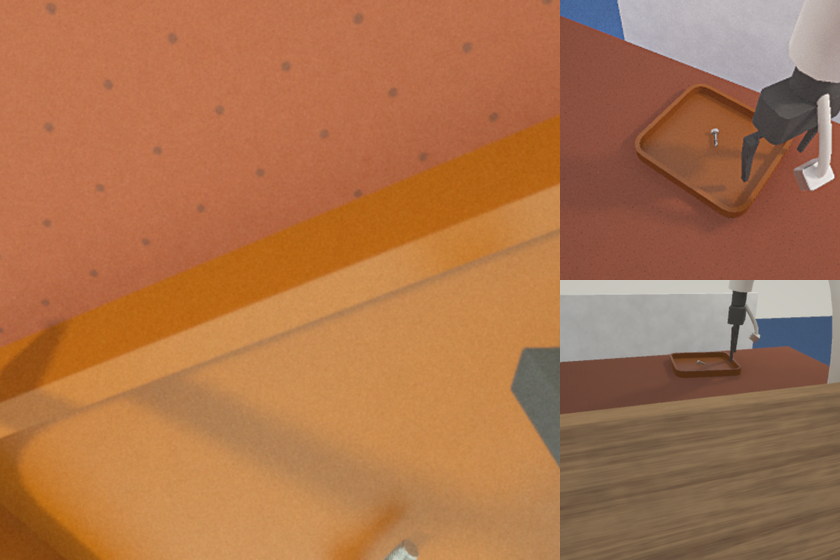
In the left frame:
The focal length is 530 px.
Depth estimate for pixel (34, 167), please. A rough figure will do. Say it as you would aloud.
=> Four inches
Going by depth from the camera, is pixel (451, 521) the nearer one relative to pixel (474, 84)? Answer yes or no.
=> No
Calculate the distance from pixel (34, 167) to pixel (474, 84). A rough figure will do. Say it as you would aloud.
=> Three inches
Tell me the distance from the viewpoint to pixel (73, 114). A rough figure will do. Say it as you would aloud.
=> Four inches
